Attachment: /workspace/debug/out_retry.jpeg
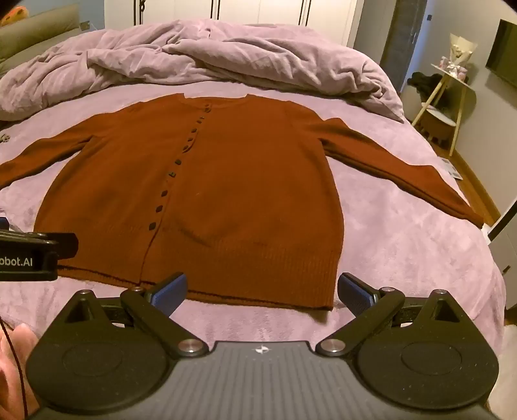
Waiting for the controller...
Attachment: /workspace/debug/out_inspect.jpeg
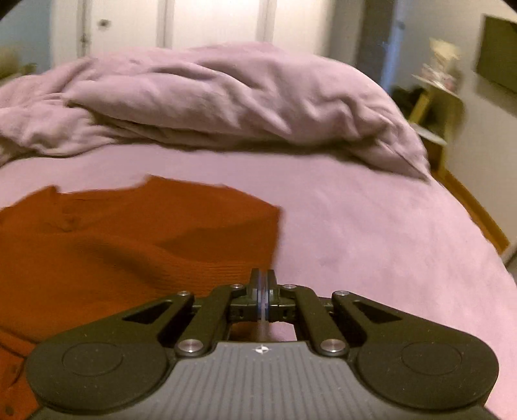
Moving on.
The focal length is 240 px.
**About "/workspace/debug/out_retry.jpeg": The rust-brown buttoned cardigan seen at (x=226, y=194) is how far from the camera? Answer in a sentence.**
In camera coordinates, the rust-brown buttoned cardigan seen at (x=226, y=194) has a depth of 12.8 inches.

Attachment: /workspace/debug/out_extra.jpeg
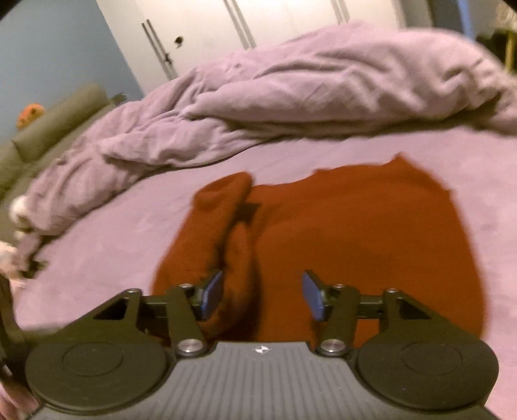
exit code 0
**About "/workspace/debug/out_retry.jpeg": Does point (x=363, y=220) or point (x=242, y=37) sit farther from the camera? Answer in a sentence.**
Of point (x=363, y=220) and point (x=242, y=37), the more distant from the viewpoint is point (x=242, y=37).

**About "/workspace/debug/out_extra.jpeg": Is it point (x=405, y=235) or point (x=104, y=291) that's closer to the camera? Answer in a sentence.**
When point (x=405, y=235) and point (x=104, y=291) are compared by distance to the camera, the closer is point (x=405, y=235).

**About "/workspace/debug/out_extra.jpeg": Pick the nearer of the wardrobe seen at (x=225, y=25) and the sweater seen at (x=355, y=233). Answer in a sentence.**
Measured from the camera, the closer of the wardrobe seen at (x=225, y=25) and the sweater seen at (x=355, y=233) is the sweater.

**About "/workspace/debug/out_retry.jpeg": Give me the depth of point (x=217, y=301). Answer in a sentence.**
Point (x=217, y=301) sits 9.4 inches from the camera.

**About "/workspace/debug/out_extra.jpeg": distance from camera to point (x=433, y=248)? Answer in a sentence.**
Point (x=433, y=248) appears at a camera distance of 7.3 inches.

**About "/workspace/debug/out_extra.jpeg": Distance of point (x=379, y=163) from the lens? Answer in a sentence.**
The estimated depth of point (x=379, y=163) from the camera is 12.7 inches.

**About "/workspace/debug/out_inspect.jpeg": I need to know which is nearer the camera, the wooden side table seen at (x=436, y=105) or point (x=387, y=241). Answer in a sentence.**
Out of the wooden side table seen at (x=436, y=105) and point (x=387, y=241), closest to the camera is point (x=387, y=241).

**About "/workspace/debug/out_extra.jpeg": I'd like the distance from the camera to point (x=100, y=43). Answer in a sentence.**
In camera coordinates, point (x=100, y=43) has a depth of 57.7 inches.

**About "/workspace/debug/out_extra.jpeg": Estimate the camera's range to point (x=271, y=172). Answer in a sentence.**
The camera's distance to point (x=271, y=172) comes out to 16.2 inches.

